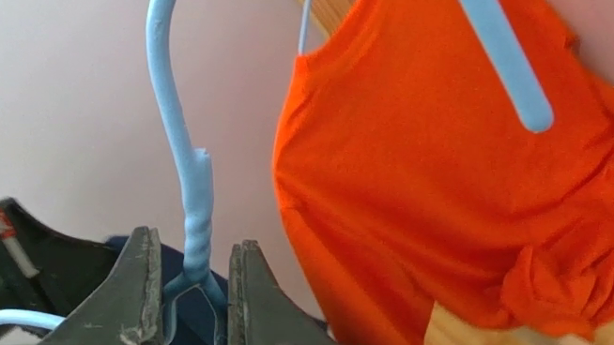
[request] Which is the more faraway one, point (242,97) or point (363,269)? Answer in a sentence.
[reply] Comparing point (363,269) and point (242,97), the more distant object is point (242,97).
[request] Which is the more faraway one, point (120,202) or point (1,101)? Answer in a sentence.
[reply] Comparing point (1,101) and point (120,202), the more distant object is point (120,202).
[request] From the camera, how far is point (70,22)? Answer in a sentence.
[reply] From the lens, point (70,22) is about 58.5 cm away.
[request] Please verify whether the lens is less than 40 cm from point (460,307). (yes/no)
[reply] No
